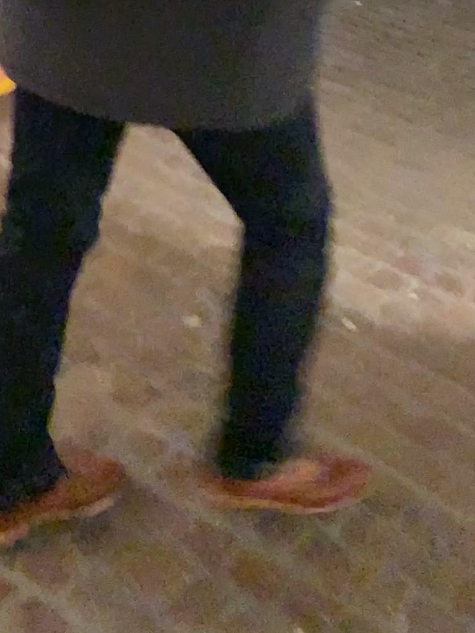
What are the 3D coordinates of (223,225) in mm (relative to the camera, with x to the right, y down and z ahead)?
(-30, -204, 2299)

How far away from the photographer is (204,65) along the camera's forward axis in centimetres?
115

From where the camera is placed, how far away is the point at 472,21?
170 inches

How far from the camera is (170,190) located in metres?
2.52

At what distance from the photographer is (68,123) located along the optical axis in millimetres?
1352

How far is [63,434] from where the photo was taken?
6.23 ft

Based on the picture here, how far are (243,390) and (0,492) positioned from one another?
0.41 metres

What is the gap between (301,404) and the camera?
206cm

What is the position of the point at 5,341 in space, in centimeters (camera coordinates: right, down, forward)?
(-34, 4, 152)

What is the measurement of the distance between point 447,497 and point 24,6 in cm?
121

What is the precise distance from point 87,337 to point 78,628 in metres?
0.74

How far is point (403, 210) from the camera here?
2.81 m

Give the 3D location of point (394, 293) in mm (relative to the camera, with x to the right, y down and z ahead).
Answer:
(365, -57, 2444)

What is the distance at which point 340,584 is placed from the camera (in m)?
1.70

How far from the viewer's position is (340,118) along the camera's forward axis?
3.30m
